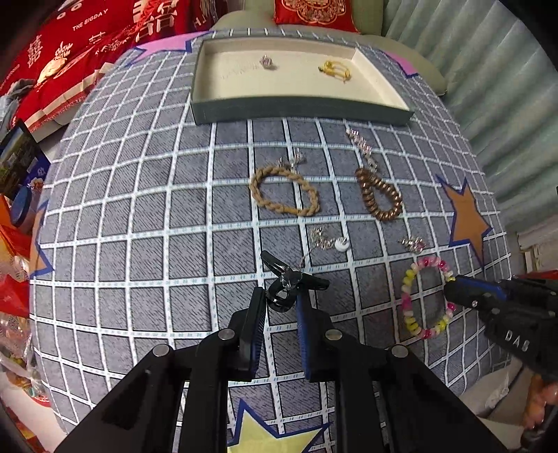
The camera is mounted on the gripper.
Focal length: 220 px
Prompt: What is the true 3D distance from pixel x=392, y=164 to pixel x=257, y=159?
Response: 15.8 centimeters

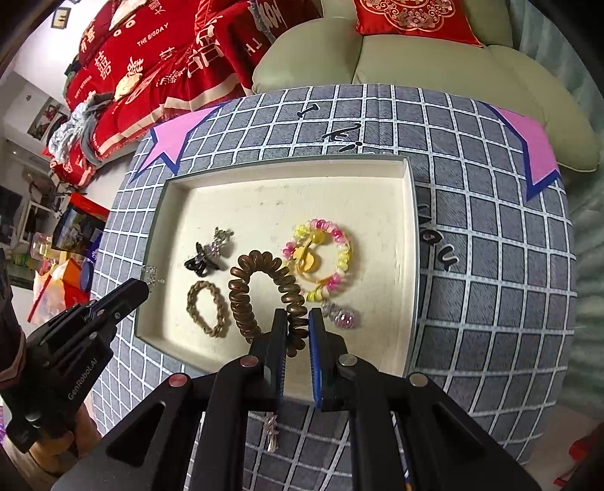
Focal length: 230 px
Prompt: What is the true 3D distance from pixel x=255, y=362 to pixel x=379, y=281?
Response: 14.4 centimeters

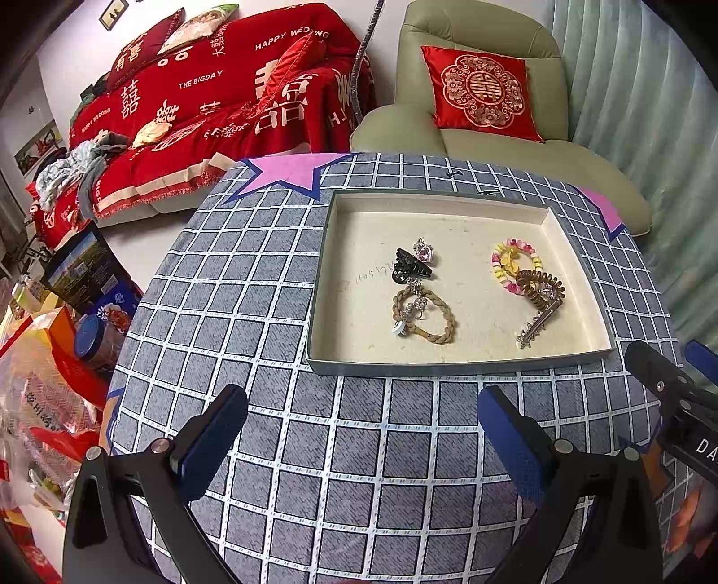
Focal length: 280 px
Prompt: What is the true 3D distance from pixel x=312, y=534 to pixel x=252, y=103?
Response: 140.3 centimeters

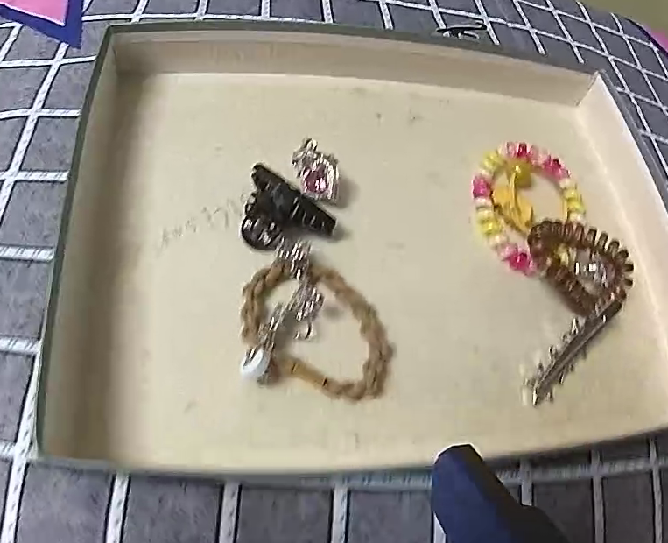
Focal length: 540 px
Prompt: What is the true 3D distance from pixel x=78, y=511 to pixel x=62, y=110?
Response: 19.7 centimeters

